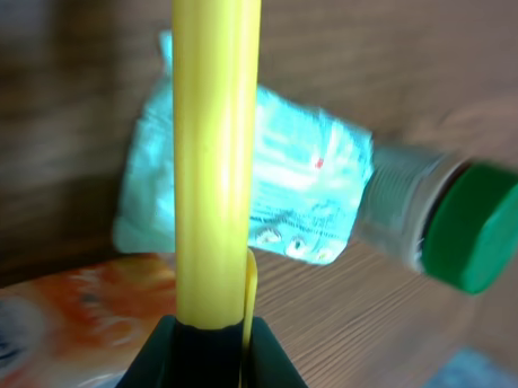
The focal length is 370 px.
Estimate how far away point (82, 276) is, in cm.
13.4
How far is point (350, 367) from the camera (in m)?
0.345
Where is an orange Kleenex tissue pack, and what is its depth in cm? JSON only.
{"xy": [52, 333], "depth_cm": 11.0}
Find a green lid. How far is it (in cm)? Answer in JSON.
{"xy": [483, 218], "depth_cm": 15.8}
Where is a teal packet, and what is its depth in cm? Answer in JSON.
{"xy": [313, 148], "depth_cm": 16.7}
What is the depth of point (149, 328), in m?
0.115
